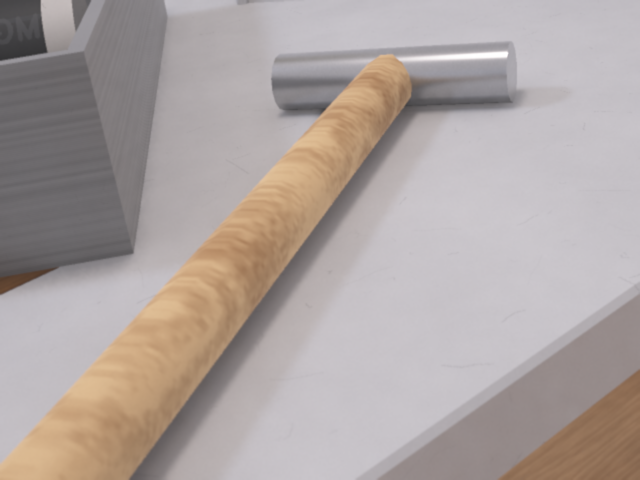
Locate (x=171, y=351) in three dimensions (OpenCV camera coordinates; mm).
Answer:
(-38, 28, 265)

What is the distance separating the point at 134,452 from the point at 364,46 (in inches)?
15.24

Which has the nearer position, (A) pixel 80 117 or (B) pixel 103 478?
(B) pixel 103 478

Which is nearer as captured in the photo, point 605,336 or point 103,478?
point 103,478

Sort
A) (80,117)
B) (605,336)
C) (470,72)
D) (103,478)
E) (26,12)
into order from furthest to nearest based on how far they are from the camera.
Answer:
1. (26,12)
2. (470,72)
3. (80,117)
4. (605,336)
5. (103,478)

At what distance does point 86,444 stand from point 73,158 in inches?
5.94

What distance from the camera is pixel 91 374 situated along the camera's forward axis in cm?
25.2

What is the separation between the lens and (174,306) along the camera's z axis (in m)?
0.28

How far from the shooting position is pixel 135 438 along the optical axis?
0.24 metres

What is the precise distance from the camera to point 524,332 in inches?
11.39

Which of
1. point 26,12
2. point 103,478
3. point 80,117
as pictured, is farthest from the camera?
point 26,12

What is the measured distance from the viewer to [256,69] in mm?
578

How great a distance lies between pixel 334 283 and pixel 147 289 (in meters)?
0.06

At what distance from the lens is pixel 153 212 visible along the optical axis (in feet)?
1.34

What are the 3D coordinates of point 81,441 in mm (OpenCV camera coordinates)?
(-53, 45, 231)

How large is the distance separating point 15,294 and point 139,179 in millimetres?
87

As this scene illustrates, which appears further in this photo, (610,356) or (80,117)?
(80,117)

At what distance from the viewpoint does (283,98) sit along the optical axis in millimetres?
490

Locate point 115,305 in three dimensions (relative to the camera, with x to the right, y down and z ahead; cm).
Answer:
(-6.7, 2.1, 34.1)

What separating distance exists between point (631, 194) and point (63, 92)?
197 mm

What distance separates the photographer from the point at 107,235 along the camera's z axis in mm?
371

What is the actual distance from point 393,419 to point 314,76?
251 mm

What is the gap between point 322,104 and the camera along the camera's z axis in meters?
0.49
